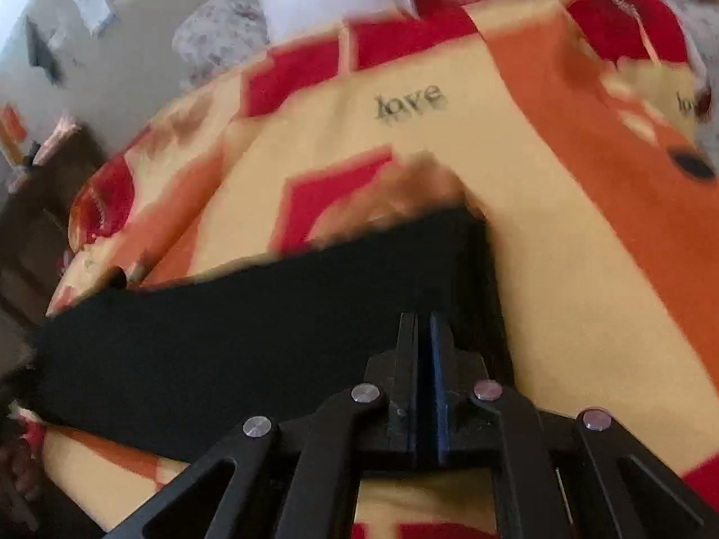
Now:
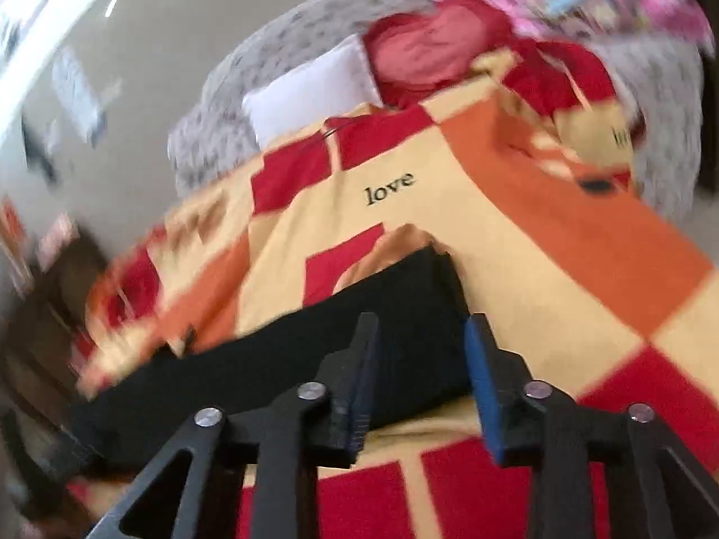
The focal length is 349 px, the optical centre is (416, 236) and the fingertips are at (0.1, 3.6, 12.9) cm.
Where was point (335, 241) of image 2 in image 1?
[326, 161]
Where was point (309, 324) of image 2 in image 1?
[289, 280]
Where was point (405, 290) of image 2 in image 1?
[423, 264]
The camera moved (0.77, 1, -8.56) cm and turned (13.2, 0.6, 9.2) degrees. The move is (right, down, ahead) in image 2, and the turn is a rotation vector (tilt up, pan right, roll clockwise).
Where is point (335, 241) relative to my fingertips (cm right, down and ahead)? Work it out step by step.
Match in image 1: (326, 161)
Lens distortion: too large to triangulate
Estimated depth: about 34.8 cm
Right of the camera = (x - centre x) * depth / focal length = (335 - 416) * 34.8 / 349 = -8.1 cm
Down from the camera = (y - centre y) * depth / focal length = (241 - 236) * 34.8 / 349 = 0.5 cm
Offset = (right, down, depth) - fingertips = (-8.1, 0.5, 34.8) - (0.1, 3.6, 12.9) = (-8.2, -3.1, 21.9) cm
Between the fingers? no
